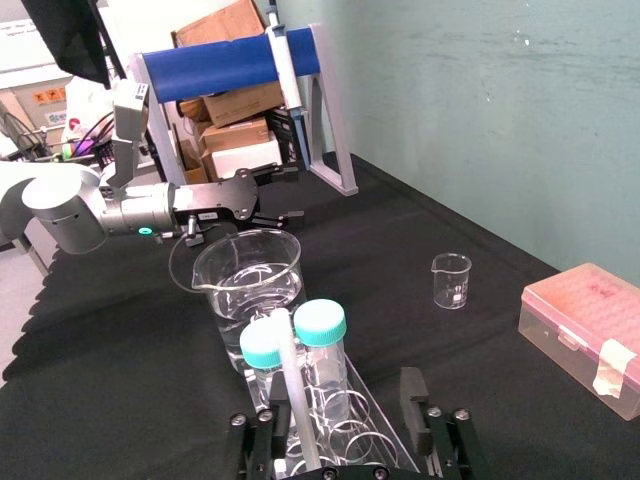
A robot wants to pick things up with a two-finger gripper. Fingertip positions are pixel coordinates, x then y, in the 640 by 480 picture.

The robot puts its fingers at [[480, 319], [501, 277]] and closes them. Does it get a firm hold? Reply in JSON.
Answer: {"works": false, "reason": "misses"}

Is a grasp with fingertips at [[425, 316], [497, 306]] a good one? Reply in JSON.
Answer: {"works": false, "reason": "misses"}

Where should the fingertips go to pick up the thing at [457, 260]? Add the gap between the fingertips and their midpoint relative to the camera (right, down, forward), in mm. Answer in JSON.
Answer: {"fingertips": [[421, 283], [479, 287]], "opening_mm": 61, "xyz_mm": [139, 43, 432]}

